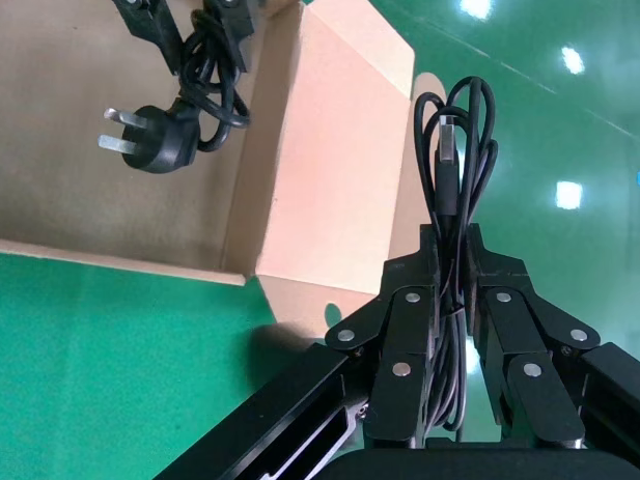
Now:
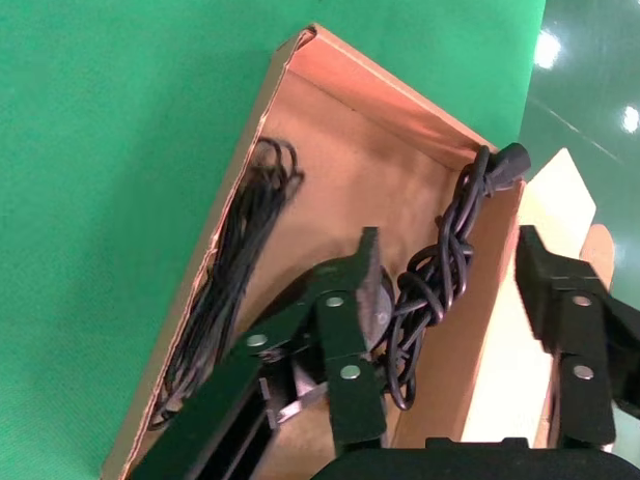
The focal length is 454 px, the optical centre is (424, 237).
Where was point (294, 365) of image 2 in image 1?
on the gripper
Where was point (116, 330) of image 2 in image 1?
out of view
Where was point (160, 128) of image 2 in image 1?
out of view
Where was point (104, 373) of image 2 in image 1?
out of view
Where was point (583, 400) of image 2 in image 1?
on the gripper
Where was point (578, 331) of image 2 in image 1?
on the gripper
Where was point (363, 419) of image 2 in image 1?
on the gripper
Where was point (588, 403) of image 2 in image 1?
on the gripper
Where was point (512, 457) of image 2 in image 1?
on the gripper
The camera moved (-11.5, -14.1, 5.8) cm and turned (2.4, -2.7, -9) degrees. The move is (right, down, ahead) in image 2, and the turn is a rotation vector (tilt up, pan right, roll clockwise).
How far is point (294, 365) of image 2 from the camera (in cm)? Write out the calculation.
In image 1: it moves with the camera, so can't triangulate
Estimated depth ≈ 10.5 cm
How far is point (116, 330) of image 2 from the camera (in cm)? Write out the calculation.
In image 1: out of view, so can't triangulate
Estimated depth ≈ 22.1 cm
